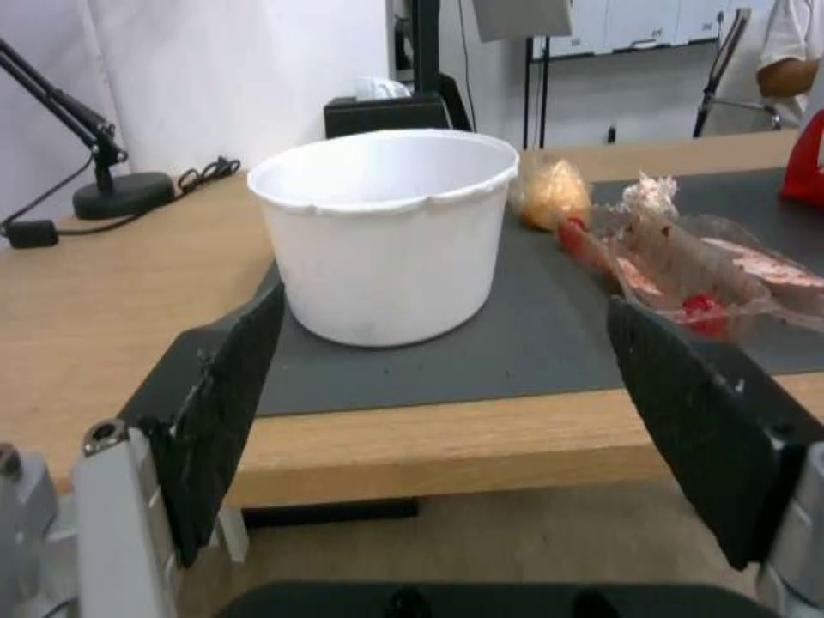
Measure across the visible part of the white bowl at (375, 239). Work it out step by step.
True size ≈ 18.1 cm
Endpoints: (276, 256), (502, 219)
Size in the image = √((502 - 276)² + (256 - 219)²) = 229 px
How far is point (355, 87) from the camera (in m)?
0.804
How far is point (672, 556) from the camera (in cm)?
104.6
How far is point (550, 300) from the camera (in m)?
0.370
